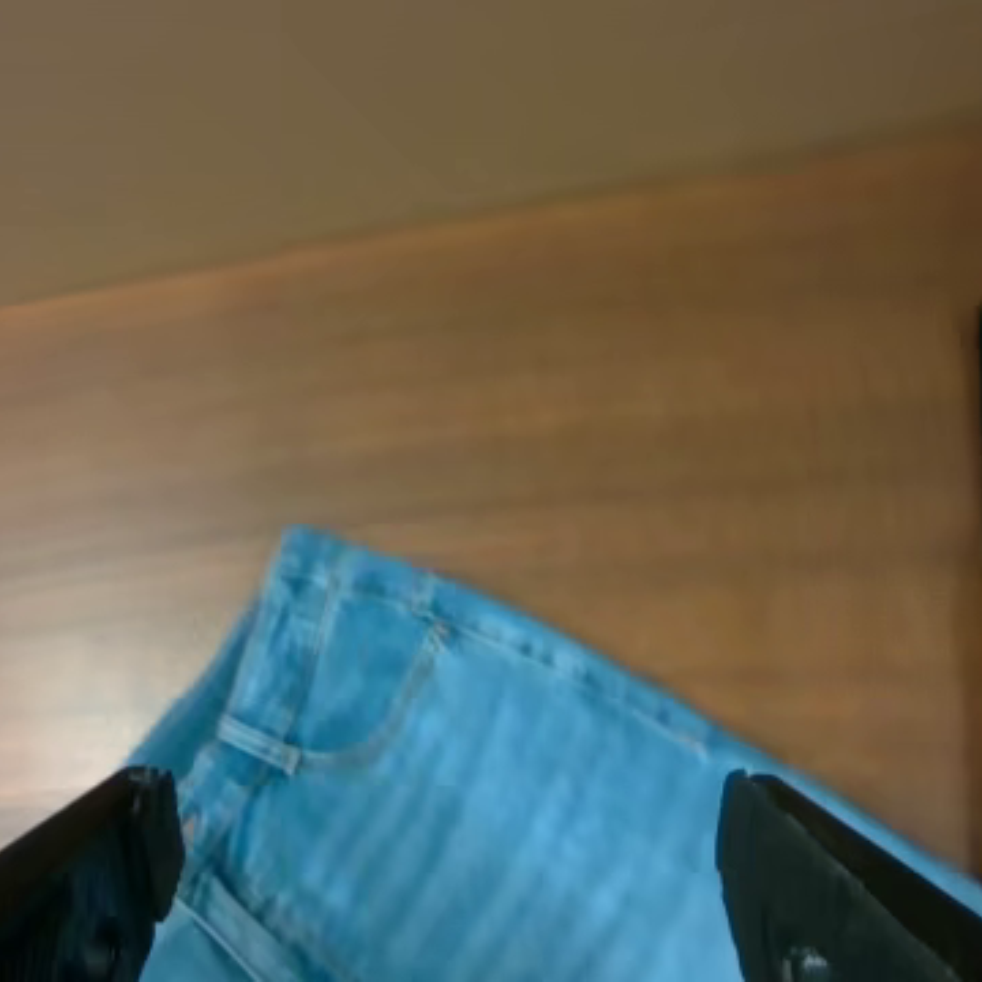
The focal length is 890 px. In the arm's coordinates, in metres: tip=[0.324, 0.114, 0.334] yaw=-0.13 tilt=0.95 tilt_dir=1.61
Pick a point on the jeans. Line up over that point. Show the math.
Jeans: at (451, 789)
Spot straight below the gripper: (627, 933)
Offset right in the image ≈ -0.080 m
Offset up in the image ≈ 0.063 m
Image right, in the arm's axes = (cos(yaw), sin(yaw)) = (cos(-0.13), sin(-0.13)) = (0.992, -0.130)
Image up, in the arm's axes = (-sin(yaw), cos(yaw)) = (0.130, 0.992)
Move = offset right · image right + offset up · image up = -0.080 · (0.992, -0.130) + 0.063 · (0.130, 0.992) = (-0.071, 0.073) m
Target = tip + move = (0.324, 0.114) + (-0.071, 0.073) = (0.253, 0.187) m
Length of the move = √((-0.071)² + 0.073²) = 0.102 m
Lined up before moving (within 0.02 m)? 0.102 ≥ 0.02, so no
